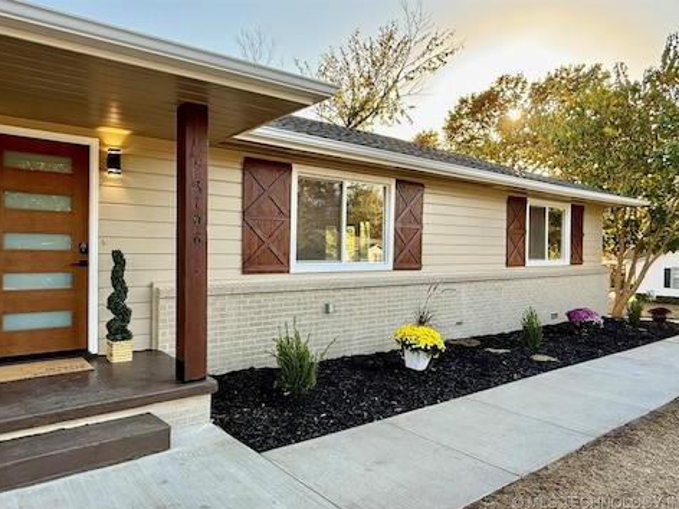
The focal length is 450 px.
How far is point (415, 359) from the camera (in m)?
5.441
